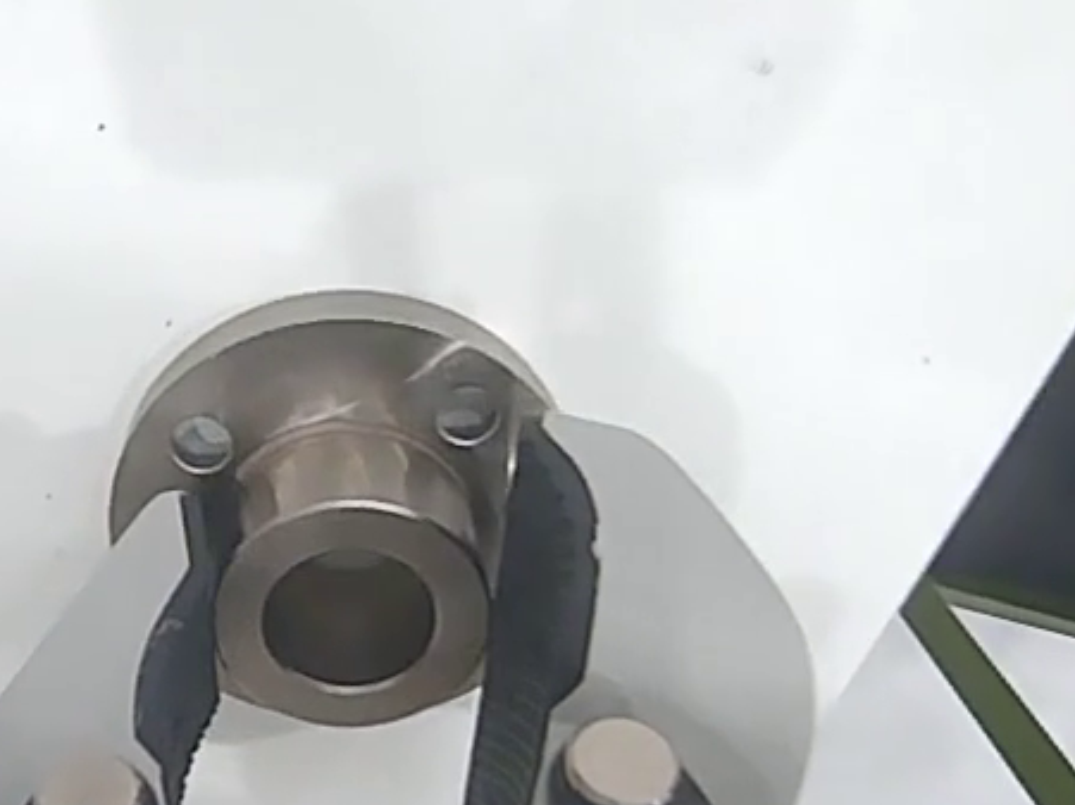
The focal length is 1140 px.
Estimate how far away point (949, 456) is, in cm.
13.4
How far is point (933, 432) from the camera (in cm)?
13.3
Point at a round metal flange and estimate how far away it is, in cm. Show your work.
Location: (353, 429)
Edges: (265, 706), (365, 294)
Span in pixels = √((365 − 265)² + (706 − 294)²) = 424 px
Actual span ≈ 4.5 cm
Depth = focal length × actual span ÷ span in pixels = 1140 × 4.5 ÷ 424 = 12.1 cm
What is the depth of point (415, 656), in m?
0.121
